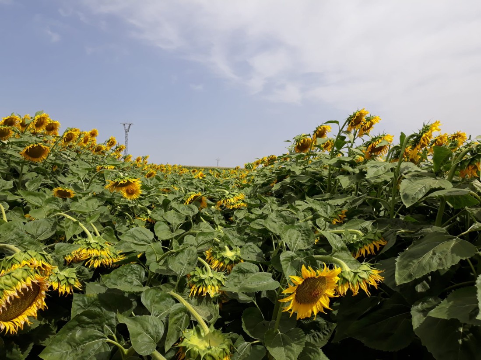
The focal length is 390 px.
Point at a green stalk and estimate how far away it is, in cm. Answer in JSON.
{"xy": [397, 174], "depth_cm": 187.1}
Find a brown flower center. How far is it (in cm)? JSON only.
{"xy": [311, 290], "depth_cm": 120.8}
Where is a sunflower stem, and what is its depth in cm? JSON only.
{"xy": [448, 179], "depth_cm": 167.6}
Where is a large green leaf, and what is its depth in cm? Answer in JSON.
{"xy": [432, 256], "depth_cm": 131.5}
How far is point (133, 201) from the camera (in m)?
2.651
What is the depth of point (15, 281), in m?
1.047
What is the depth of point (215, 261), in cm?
146.2
